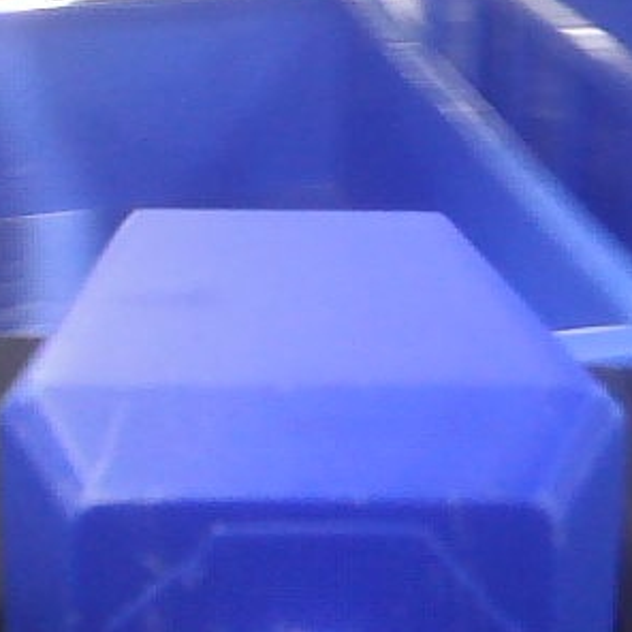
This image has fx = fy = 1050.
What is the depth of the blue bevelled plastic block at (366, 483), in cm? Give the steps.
Physical size ≈ 4.4 cm
Edge pixels: (3, 483), (620, 483)
Size in pixels = 620 − 3 = 617 px
Distance from the camera = focal length × physical size / size in pixels = 1050 × 4.4 / 617 = 7.5 cm
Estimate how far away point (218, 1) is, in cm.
77.5
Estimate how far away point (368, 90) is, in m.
0.74
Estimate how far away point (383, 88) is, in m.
0.70
